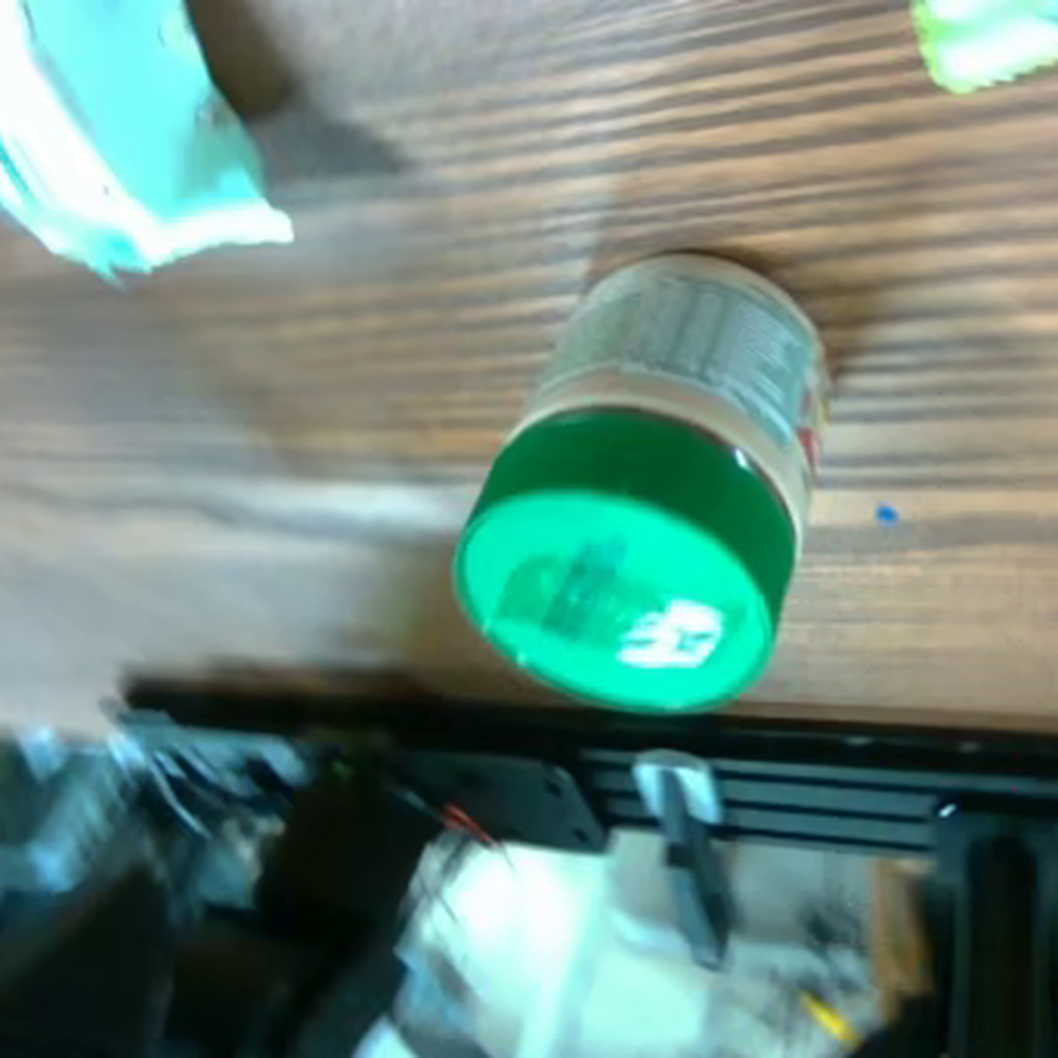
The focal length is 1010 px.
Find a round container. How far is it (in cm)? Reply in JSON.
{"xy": [635, 524], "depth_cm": 18.0}
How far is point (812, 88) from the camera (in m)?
0.196
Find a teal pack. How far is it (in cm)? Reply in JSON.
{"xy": [966, 60], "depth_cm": 15.8}
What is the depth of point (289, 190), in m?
0.247
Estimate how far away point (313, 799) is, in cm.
39.1
